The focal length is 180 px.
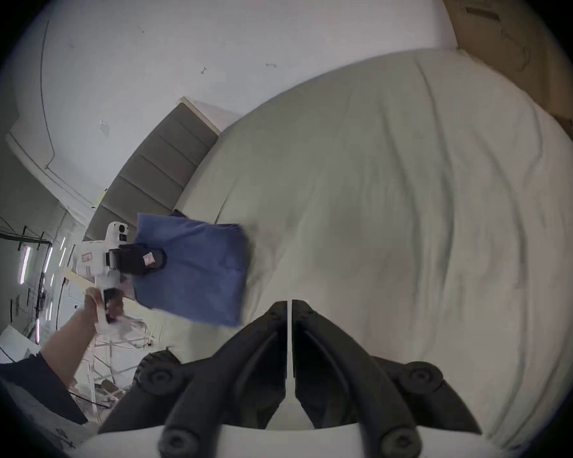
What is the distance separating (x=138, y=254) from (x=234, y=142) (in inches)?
25.58

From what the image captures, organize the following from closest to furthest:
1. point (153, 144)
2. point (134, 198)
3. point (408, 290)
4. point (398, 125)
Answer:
point (408, 290) < point (398, 125) < point (134, 198) < point (153, 144)

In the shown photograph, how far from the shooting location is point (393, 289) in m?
0.17

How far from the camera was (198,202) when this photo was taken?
2.017ft

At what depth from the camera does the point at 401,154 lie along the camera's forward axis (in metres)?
0.24

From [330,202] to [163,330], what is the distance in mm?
541

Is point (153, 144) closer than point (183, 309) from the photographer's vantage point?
No

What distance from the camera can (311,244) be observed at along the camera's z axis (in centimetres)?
26.2

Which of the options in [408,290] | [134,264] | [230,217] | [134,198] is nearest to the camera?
[408,290]

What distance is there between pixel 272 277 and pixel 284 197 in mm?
154

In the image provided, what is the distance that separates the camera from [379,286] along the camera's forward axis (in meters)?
0.18

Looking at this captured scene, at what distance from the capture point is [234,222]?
0.40 m

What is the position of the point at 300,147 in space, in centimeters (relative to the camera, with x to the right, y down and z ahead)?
(3.3, -19.1, 40.1)

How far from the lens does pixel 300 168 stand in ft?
1.19

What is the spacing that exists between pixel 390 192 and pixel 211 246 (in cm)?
29.1

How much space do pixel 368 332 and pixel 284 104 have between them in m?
0.81

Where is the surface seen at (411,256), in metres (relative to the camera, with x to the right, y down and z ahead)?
(0.141, 0.032, 0.176)

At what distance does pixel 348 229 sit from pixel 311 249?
0.195 feet

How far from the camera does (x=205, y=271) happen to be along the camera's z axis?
295 millimetres

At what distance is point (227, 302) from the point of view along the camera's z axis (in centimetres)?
27.8

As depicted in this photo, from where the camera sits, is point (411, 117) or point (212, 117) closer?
point (411, 117)

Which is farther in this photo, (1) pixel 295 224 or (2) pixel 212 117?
(2) pixel 212 117

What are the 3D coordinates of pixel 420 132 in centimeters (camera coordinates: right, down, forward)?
(23.1, -16.6, 23.1)
